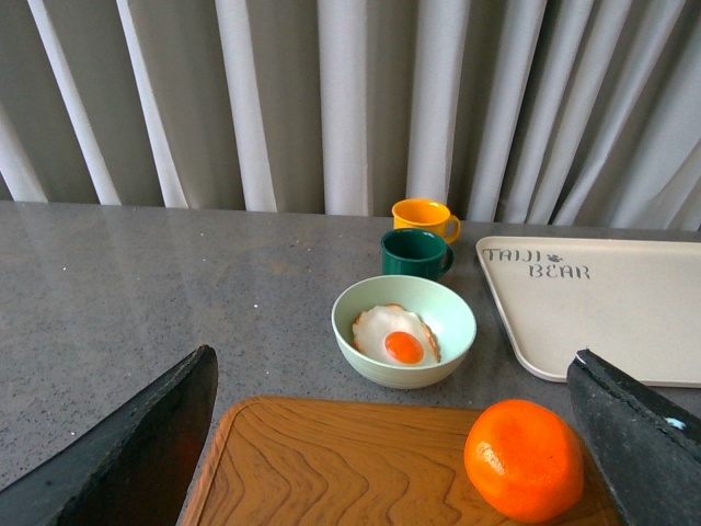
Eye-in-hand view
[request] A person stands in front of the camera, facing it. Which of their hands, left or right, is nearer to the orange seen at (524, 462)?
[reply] left
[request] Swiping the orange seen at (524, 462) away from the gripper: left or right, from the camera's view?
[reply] right
